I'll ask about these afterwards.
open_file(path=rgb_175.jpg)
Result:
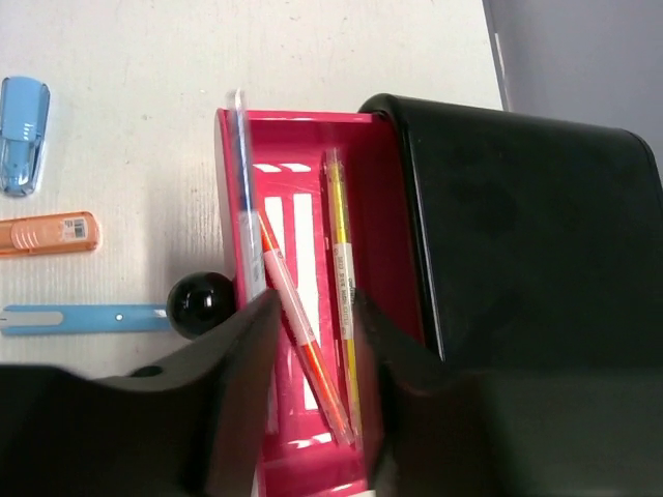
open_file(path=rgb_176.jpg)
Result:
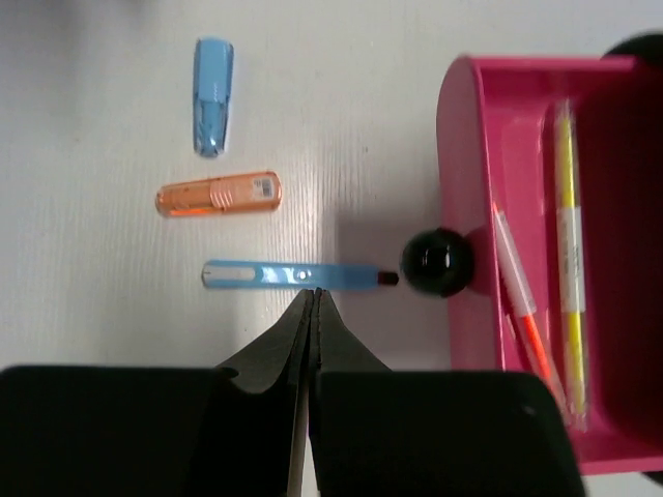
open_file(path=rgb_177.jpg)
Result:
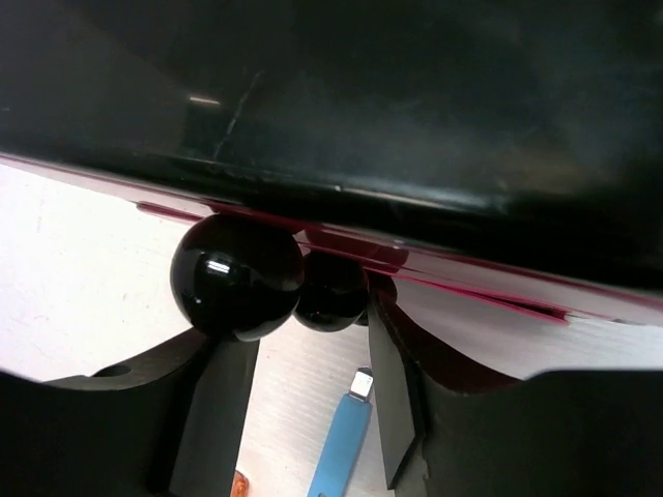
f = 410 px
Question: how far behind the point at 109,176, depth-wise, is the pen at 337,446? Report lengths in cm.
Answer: about 15.7 centimetres

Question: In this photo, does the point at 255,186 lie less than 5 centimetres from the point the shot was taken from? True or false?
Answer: false

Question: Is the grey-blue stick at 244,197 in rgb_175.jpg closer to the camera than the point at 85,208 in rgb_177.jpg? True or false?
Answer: true

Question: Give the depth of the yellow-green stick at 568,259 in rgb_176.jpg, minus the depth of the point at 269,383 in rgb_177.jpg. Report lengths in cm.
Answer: -6.2 centimetres

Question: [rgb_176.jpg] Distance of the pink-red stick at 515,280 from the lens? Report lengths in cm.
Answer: about 18.5 centimetres

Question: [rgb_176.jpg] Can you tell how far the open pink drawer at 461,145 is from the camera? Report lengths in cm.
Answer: about 17.9 centimetres

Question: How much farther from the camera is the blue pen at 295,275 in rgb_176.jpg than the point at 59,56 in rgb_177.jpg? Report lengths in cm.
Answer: 21.6 centimetres

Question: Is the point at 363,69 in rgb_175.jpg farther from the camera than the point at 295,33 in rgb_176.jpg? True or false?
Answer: true

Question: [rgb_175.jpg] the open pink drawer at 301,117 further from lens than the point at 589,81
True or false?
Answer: false

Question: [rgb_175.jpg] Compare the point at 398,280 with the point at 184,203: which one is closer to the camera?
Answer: the point at 398,280

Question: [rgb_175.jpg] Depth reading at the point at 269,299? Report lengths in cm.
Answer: about 13.7 centimetres

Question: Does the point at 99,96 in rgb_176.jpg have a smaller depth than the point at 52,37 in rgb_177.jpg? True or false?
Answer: false

